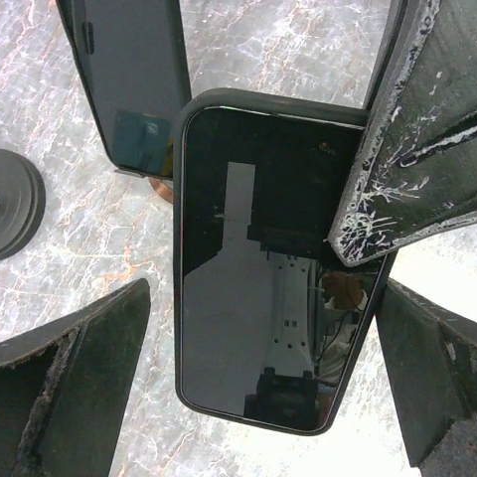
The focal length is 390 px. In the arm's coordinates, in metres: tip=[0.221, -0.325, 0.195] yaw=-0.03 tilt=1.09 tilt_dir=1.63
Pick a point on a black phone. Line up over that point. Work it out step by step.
Black phone: at (273, 315)
Going straight down, the gripper lands at: (260, 288)
Error right in the image ≈ 0.005 m
Error up in the image ≈ -0.010 m
Image right, in the arm's axes = (cos(yaw), sin(yaw)) = (cos(-0.03), sin(-0.03)) = (1.000, -0.030)
Image up, in the arm's axes = (-sin(yaw), cos(yaw)) = (0.030, 1.000)
Move = error right × image right + error up × image up = 0.005 × (1.000, -0.030) + (-0.010) × (0.030, 1.000) = (0.005, -0.010) m
New position = tip + move = (0.221, -0.325) + (0.005, -0.010) = (0.226, -0.335) m
Distance to move = √(0.005² + (-0.010)²) = 0.011 m
Lined up to begin with (within 0.02 m)? 0.011 < 0.02, so yes
